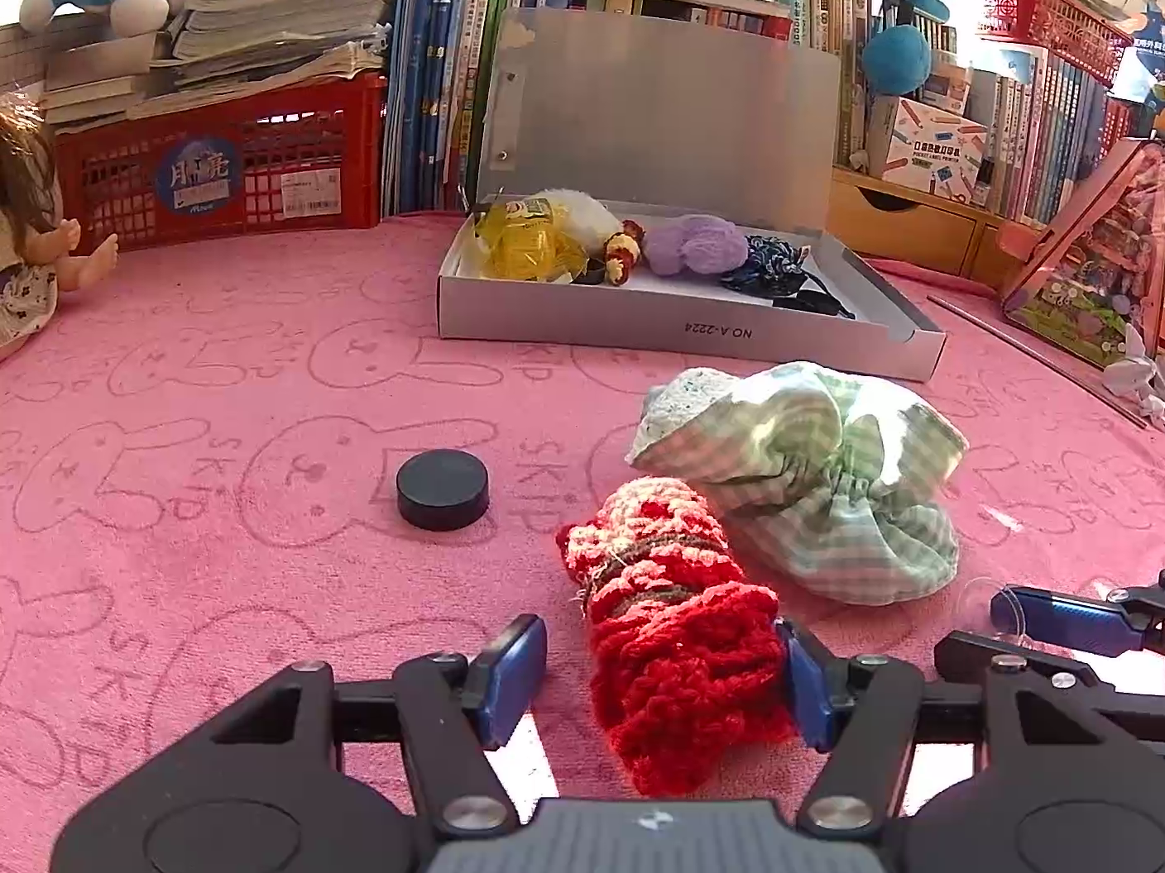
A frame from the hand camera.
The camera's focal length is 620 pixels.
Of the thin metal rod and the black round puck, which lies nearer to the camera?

The nearer one is the black round puck.

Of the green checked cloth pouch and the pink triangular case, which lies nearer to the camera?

The nearer one is the green checked cloth pouch.

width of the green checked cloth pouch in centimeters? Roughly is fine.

7 cm or so.

